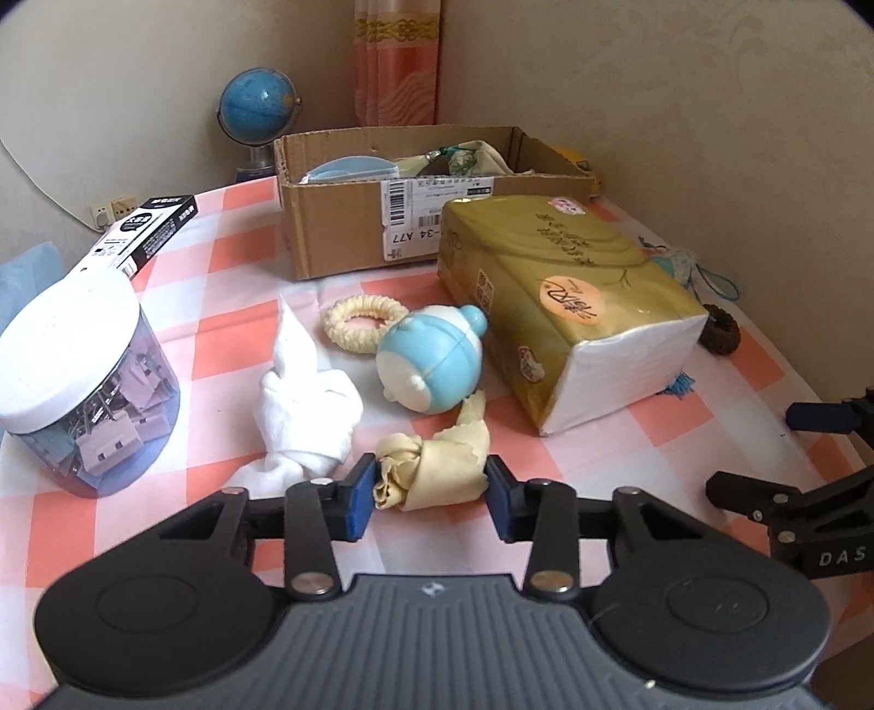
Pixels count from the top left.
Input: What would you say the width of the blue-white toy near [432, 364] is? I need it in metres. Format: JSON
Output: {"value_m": 0.046}
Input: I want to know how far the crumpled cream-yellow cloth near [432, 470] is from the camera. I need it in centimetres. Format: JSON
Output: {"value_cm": 13.4}
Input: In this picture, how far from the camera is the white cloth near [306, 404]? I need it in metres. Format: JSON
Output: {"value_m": 0.152}
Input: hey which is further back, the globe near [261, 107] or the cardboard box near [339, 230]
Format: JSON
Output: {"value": "globe"}
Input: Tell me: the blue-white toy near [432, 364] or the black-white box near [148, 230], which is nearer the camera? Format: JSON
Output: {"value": "blue-white toy"}
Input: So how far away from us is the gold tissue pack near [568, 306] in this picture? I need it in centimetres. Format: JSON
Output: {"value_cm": 15.8}
